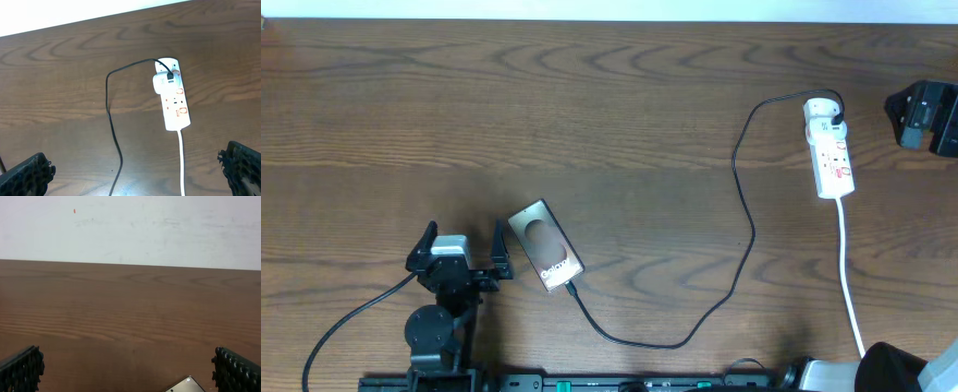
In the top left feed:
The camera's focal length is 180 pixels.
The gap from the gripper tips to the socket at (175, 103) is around 39.9 centimetres.
